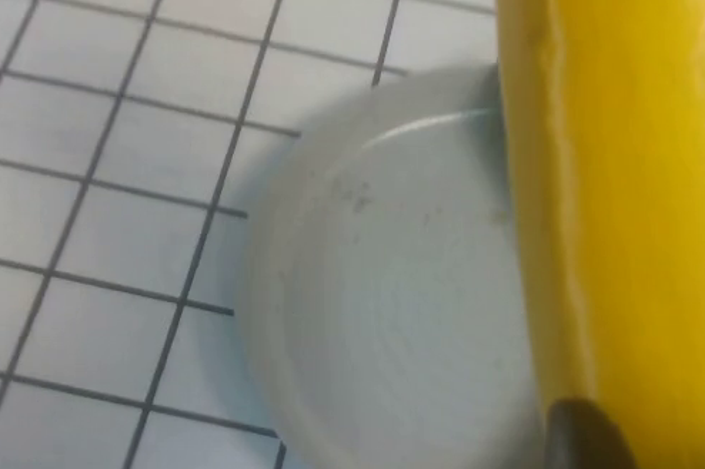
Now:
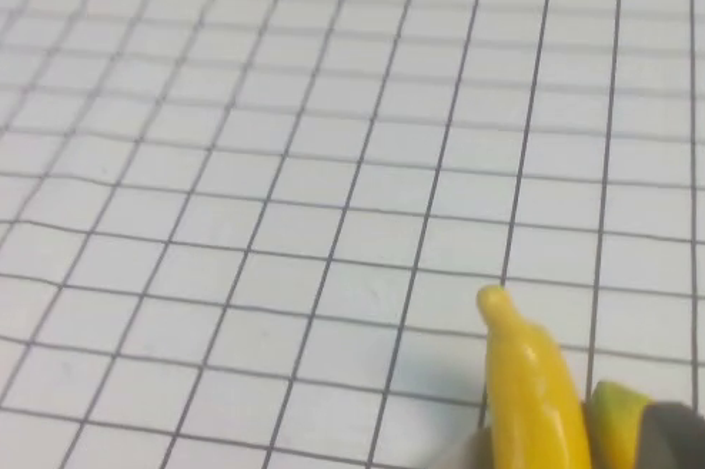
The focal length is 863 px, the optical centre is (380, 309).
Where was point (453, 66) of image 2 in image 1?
out of view
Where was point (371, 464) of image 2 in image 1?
[242, 122]
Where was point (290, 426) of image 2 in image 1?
[145, 72]
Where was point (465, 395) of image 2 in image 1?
[358, 51]
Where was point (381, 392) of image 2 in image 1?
[258, 40]
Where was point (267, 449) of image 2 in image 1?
[116, 97]
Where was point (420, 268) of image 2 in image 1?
out of view
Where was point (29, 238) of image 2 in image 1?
out of view
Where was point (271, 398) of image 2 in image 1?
[122, 36]
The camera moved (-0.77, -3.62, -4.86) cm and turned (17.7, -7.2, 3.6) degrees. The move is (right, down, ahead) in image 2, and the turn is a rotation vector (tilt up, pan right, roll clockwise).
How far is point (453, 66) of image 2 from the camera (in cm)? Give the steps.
Same point in image 1: out of view, so can't triangulate
Depth ≈ 58.5 cm
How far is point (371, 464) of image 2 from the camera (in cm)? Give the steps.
Same point in image 1: (242, 122)
Lens distortion: small
Without the rotation = (242, 122) rotated by (-17.7, 7.2, -3.6) degrees = (351, 398)
Disparity in y = 398 - 464 = -66 px
Pixels from centre = 398 - 309 = 89 px
Depth = (focal length * move down - pixels from centre * move ahead) / disparity = (863 * (-3.62) - 89 * (-4.86)) / (-66) = (-3124.06 - (-432.54)) / (-66) = -2691.52 / (-66) = 40.8 cm
